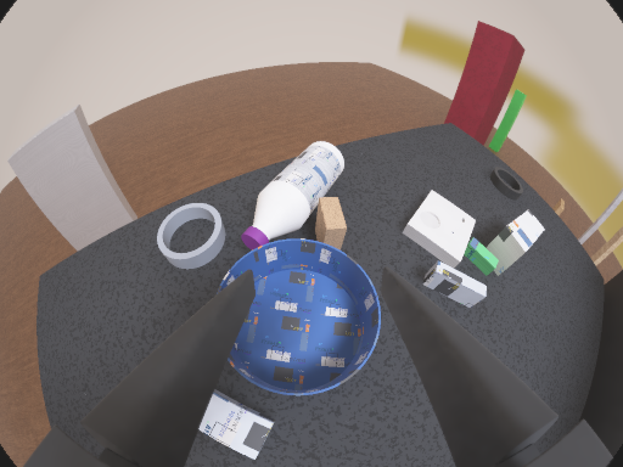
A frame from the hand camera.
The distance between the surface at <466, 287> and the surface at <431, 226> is 10.9cm.
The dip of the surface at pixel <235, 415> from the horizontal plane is 0°.
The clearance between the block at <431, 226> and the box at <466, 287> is 3.1cm.
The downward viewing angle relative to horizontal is 53°.
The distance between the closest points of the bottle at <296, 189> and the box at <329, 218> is 0.8cm.
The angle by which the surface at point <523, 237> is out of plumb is 89°.
